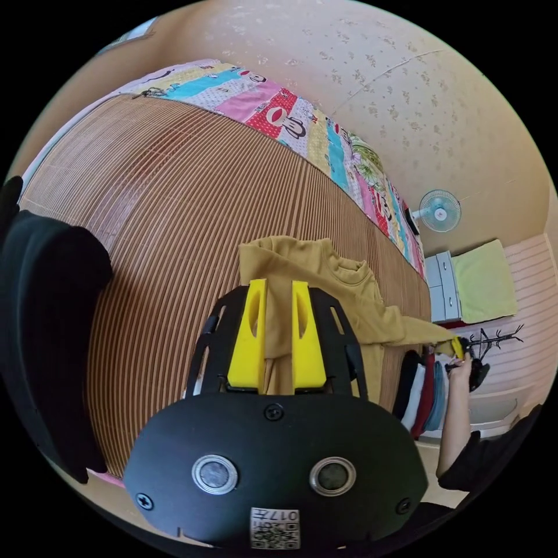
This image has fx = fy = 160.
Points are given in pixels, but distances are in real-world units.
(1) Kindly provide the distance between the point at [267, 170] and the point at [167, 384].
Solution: Just about 43.1 centimeters.
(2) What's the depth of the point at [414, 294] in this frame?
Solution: Maybe 73.0 centimeters.
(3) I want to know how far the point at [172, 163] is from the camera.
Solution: Around 20.3 centimeters.
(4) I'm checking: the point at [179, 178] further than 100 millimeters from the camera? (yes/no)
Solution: Yes.
